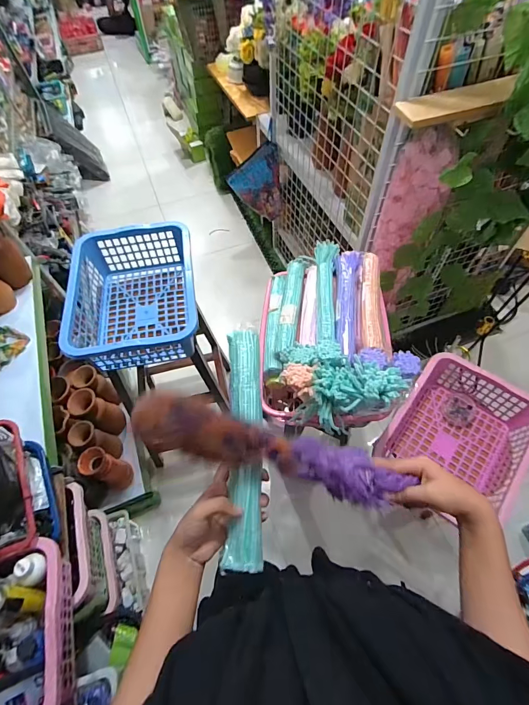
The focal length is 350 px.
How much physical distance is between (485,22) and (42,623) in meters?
1.531

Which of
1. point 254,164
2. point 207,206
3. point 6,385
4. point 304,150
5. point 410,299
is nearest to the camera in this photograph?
point 6,385

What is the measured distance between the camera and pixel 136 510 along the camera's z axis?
1.459 m

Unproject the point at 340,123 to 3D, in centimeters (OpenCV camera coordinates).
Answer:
(24.0, -72.0, 111.3)

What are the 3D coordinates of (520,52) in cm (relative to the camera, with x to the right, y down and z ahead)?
(46.8, -54.8, 64.7)

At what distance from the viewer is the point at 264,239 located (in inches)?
87.78

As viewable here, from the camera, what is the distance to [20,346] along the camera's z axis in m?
1.122

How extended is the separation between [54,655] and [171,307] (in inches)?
31.19

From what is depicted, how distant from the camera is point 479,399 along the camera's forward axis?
41.61 inches

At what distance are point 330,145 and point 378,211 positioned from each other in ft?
1.194

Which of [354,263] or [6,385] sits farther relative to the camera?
[6,385]

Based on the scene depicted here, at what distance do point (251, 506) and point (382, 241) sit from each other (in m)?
0.867

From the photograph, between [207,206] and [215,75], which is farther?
[207,206]

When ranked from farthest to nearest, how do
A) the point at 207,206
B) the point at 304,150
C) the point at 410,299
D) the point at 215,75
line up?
the point at 207,206, the point at 215,75, the point at 304,150, the point at 410,299

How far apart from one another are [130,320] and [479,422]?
3.495 ft

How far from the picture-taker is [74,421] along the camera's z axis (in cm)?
129.4

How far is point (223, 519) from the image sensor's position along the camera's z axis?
46.5 cm

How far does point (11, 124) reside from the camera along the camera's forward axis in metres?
1.989

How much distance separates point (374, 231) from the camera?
1.055m

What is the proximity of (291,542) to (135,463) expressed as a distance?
0.685 meters

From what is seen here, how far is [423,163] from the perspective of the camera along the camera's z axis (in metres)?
0.864

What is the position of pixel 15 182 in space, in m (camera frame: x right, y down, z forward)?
(-1.086, -0.741, 1.543)

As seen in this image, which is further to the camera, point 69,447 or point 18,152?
point 18,152
